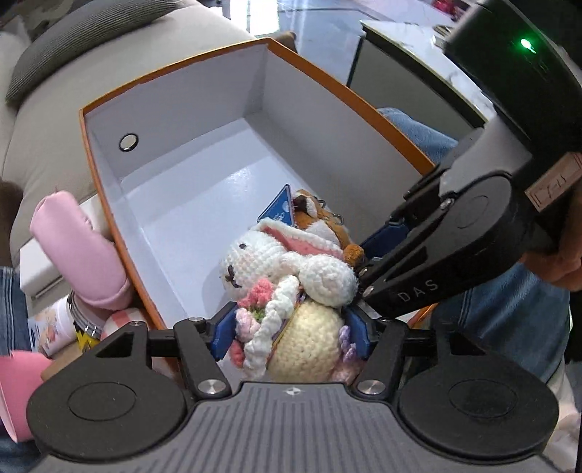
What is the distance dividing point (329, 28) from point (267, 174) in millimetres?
1876

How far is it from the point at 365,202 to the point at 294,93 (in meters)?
0.144

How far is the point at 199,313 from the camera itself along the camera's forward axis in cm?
22.3

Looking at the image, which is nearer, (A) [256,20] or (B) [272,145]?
(B) [272,145]

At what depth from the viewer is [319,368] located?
0.369 feet

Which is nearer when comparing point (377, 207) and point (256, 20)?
point (377, 207)

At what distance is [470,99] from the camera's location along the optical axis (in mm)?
475

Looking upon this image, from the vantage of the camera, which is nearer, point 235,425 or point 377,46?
point 235,425

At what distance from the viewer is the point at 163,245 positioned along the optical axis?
244 millimetres

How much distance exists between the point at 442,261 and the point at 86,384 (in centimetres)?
11.2

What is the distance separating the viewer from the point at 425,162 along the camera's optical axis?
0.190 m

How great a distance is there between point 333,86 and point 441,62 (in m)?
0.589

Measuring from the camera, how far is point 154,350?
8.7 cm

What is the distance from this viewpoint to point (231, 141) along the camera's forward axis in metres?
0.303

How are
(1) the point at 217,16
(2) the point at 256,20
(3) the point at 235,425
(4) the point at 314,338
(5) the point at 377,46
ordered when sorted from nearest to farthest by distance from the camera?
(3) the point at 235,425 → (4) the point at 314,338 → (1) the point at 217,16 → (5) the point at 377,46 → (2) the point at 256,20

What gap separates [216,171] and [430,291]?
0.255m

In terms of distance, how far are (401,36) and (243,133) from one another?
66.1 cm

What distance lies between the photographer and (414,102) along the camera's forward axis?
24.94 inches

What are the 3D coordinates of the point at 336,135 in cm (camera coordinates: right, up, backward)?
(4.4, 11.1, -26.1)

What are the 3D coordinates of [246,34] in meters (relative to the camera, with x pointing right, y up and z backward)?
(-0.099, 0.445, -0.449)

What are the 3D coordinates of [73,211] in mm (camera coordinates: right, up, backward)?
(-134, 20, -125)

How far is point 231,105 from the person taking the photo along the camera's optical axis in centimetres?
28.9

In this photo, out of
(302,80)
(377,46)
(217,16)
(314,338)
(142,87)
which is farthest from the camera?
(377,46)
